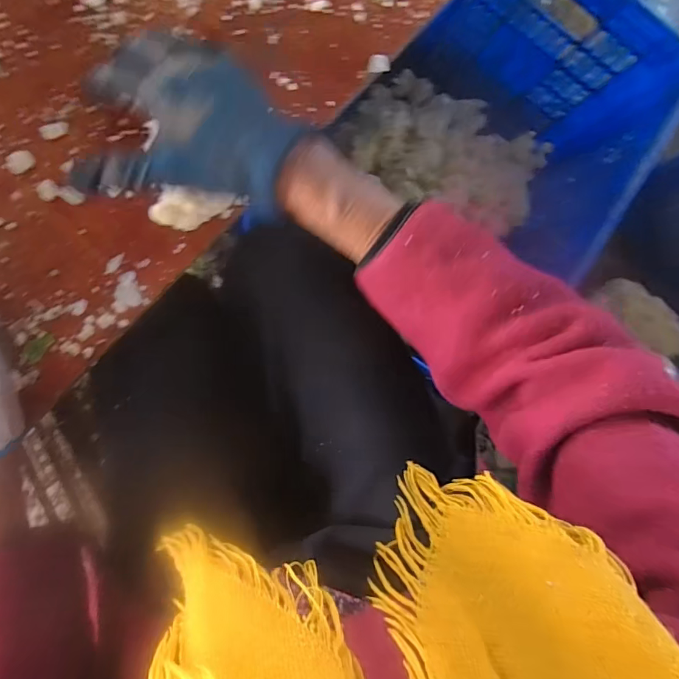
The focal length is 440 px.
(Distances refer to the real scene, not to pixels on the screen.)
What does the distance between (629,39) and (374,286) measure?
0.537 meters

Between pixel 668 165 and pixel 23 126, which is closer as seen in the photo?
pixel 23 126

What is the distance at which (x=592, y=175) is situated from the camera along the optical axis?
625 millimetres

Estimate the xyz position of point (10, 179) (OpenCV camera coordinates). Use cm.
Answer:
(-25.0, -12.1, 30.4)

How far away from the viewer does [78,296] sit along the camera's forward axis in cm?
31.5

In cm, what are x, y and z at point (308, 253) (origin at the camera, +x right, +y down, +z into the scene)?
(-2.8, -7.0, 36.1)

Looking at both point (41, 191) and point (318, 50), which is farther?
point (318, 50)

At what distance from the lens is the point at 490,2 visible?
0.618 metres

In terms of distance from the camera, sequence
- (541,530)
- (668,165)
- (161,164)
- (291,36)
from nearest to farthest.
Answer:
(541,530) < (161,164) < (291,36) < (668,165)

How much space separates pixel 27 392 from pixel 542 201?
2.290ft

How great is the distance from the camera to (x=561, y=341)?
28.7cm

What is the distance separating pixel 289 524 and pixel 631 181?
53.1cm

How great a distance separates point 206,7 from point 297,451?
36.8 centimetres

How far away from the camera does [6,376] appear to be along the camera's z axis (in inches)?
10.65

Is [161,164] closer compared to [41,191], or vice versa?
[161,164]

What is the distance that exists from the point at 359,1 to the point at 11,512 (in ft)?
1.570

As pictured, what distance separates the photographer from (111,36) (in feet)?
1.069

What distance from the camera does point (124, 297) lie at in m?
0.321

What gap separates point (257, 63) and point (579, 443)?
13.95 inches

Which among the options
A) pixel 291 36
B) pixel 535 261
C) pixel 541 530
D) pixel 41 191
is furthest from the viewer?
pixel 535 261

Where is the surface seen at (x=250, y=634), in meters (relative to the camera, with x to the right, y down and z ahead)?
(-0.032, 0.103, 0.154)

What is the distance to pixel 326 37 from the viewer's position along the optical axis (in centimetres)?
36.9

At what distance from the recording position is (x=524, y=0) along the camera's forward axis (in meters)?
0.606
